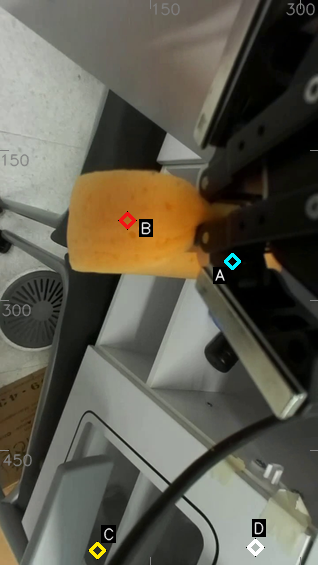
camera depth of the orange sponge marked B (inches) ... 5
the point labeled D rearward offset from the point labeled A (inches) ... 4
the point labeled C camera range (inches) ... 13
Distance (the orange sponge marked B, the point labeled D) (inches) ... 9
